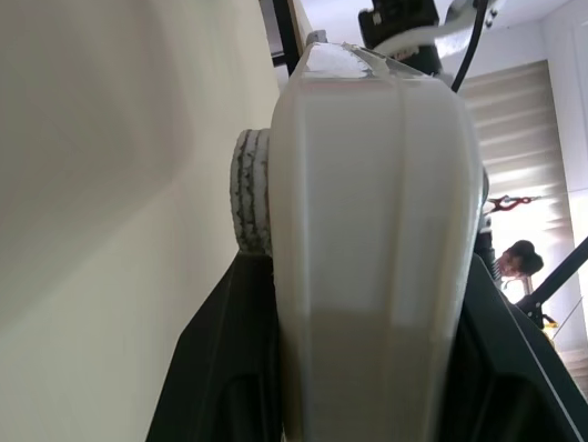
Operator: I want to know how far the point at <438, 390> is from the camera. (Unit: centimetres)
Robot: 6.2 centimeters
Operator: Find the depth of the point at <457, 360>. (Unit: centimetres)
Robot: 6.0 centimeters
Operator: distance from camera to the point at <245, 163>? (Unit: centimetres)
Robot: 6.8 centimeters
Operator: How much distance lies between the point at <262, 217> and the point at <294, 401>, point to point? (Unit: centimetres)
Robot: 2.8 centimeters
Operator: From the point at <438, 390>, how far is the point at <457, 360>? (Unit: centimetres)
Robot: 0.5 centimeters
Operator: I want to know how far the point at <272, 283> is from the camera. (Unit: centimetres)
Robot: 6.8 centimeters
Operator: Estimate the distance that separates the point at <316, 160> and the point at <272, 283>. (Unit: centimetres)
Robot: 2.2 centimeters
